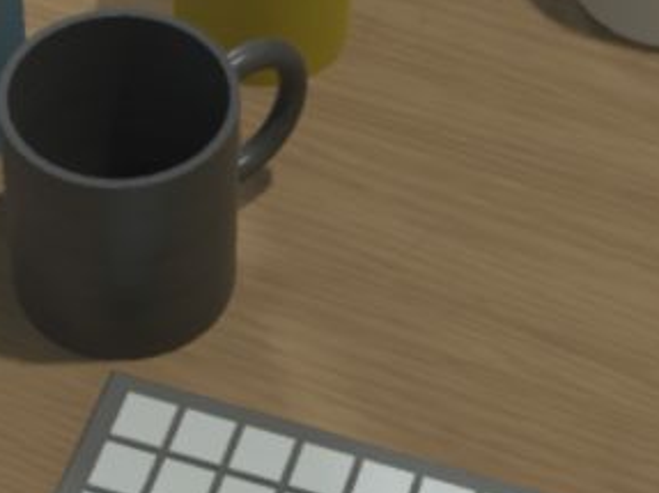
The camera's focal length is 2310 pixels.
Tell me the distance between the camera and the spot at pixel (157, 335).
0.739 m
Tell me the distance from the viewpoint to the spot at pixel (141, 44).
0.733 m
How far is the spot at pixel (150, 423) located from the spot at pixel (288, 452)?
0.043 m
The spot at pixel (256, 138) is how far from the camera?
0.771 m
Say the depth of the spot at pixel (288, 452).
0.707 m
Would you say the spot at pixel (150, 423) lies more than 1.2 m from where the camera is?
No
